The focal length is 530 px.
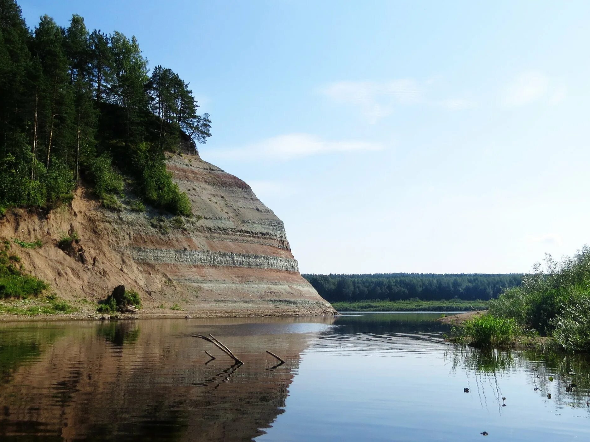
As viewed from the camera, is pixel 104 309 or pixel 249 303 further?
pixel 249 303

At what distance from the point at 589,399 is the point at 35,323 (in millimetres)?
38337

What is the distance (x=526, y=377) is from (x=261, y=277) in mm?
60890

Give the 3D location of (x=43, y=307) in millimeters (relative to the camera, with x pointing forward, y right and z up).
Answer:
(46528, -22348, -7699)

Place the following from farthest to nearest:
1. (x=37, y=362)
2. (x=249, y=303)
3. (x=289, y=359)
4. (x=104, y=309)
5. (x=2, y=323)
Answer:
(x=249, y=303) → (x=104, y=309) → (x=2, y=323) → (x=289, y=359) → (x=37, y=362)

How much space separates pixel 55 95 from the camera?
2243 inches

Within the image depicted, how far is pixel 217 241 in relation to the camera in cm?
7608

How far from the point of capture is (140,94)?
75.4 metres

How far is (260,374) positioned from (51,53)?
53.9m

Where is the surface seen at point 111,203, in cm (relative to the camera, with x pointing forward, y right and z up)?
(6484, -2266, 213)

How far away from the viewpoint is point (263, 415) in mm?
11943

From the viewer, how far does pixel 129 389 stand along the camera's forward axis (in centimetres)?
1423

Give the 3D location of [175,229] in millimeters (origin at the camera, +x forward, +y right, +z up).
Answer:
(70527, -15968, -1183)

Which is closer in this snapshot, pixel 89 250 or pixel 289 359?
pixel 289 359

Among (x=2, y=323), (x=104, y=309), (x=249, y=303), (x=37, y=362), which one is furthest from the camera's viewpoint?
(x=249, y=303)

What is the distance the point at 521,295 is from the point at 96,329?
3237 cm

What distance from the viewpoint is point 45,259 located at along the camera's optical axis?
52344 millimetres

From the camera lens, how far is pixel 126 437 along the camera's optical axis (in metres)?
9.50

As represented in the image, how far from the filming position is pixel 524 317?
38.0 metres

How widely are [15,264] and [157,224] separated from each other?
22258 millimetres

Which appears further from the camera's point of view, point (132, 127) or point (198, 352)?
point (132, 127)

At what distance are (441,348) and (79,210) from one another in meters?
46.2

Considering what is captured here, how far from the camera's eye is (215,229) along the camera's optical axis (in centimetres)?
7732
